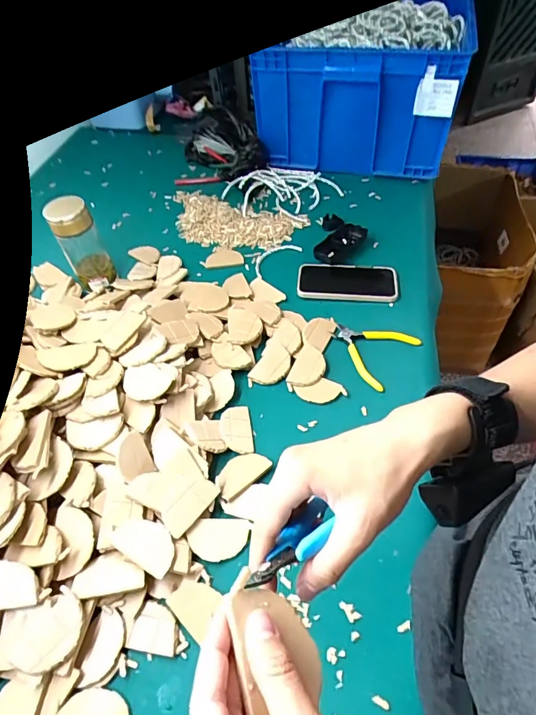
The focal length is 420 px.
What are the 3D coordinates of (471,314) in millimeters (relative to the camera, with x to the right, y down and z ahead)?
(567, -121, 1183)

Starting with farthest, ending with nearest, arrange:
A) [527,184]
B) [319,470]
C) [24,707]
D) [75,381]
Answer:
[527,184]
[75,381]
[24,707]
[319,470]

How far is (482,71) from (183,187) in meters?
1.885

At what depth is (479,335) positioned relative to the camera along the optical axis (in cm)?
125.3

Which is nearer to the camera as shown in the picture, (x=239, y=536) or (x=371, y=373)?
(x=239, y=536)

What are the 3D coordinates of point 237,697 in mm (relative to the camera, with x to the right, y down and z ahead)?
(-14, 155, 193)

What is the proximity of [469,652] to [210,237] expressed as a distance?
73.5cm

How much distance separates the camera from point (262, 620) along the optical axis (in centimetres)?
20.6

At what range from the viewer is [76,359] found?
1.797ft

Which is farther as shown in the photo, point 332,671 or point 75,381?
point 75,381

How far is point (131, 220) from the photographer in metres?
0.878

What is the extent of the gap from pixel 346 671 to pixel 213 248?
2.175 ft

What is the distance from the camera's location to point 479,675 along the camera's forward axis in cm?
23.8

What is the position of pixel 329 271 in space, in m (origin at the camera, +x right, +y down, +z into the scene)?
(0.106, -0.149, 0.735)

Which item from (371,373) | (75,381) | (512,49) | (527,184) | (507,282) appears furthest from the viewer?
(512,49)

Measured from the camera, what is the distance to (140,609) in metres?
0.436

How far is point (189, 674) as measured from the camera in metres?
0.406

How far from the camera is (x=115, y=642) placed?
0.418m

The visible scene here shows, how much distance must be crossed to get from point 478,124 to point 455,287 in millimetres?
1524

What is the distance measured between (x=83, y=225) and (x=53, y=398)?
29.1cm

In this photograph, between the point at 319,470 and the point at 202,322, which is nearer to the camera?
the point at 319,470

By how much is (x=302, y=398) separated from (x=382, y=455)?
1.104 ft

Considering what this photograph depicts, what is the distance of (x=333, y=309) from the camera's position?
0.692 m
